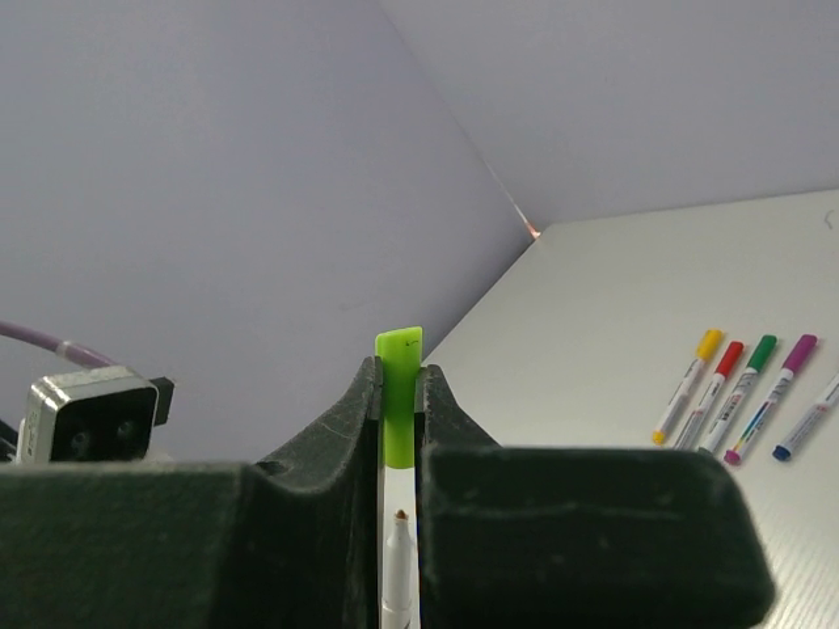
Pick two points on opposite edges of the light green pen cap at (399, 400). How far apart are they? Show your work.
True span ≈ 3.7 cm
Edges: (399, 329), (399, 468)
Span in pixels = 468 − 329 = 139 px
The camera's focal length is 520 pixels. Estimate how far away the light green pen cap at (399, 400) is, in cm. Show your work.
Distance from the camera = focal length × true span ÷ span in pixels = 520 × 3.7 ÷ 139 = 13.8 cm
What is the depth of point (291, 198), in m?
0.793
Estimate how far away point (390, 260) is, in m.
0.884
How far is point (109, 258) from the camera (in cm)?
67.5
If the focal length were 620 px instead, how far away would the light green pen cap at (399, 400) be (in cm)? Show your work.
Distance from the camera = focal length × true span ÷ span in pixels = 620 × 3.7 ÷ 139 = 16.5 cm
